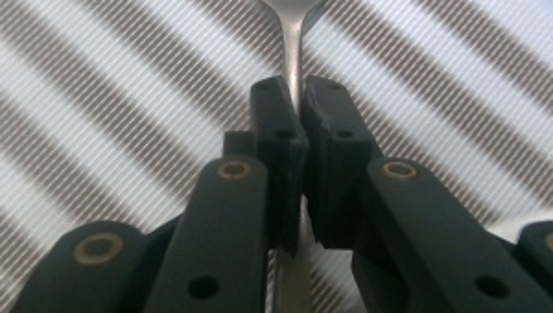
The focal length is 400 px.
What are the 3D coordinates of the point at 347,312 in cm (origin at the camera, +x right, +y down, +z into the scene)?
(1.8, 4.0, 10.3)

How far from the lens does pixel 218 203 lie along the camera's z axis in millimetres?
69

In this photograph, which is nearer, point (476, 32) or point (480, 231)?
point (480, 231)

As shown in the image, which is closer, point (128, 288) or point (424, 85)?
point (128, 288)

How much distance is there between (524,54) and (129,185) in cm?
12.1

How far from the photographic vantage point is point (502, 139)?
0.12 m

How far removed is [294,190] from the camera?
87mm

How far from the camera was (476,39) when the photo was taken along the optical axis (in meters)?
0.12

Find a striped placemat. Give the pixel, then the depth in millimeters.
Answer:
(59, 94), 109 millimeters

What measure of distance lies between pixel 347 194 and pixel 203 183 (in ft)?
0.10

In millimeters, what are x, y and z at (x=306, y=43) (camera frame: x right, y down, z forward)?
(9, -33, 116)

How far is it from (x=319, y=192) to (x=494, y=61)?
74 mm

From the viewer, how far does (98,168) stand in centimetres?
10.7

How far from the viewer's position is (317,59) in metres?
0.12

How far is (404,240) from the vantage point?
0.06m

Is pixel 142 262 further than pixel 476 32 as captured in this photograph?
No

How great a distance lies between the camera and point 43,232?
0.342ft

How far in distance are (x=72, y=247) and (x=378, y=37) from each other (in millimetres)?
97
